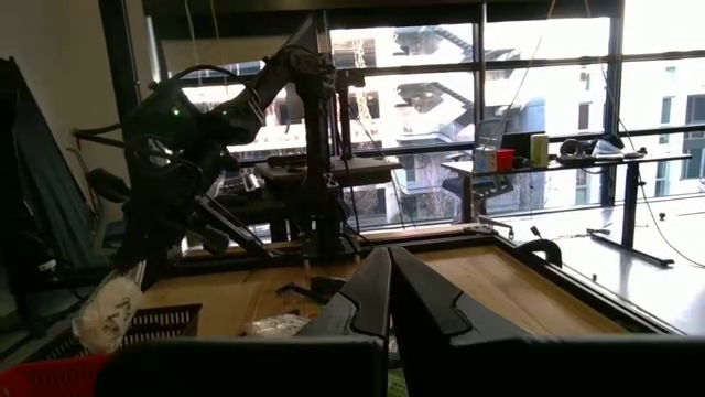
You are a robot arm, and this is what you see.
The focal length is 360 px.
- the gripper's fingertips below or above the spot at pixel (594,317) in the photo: above
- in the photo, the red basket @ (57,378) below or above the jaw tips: below
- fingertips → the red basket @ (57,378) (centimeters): 43
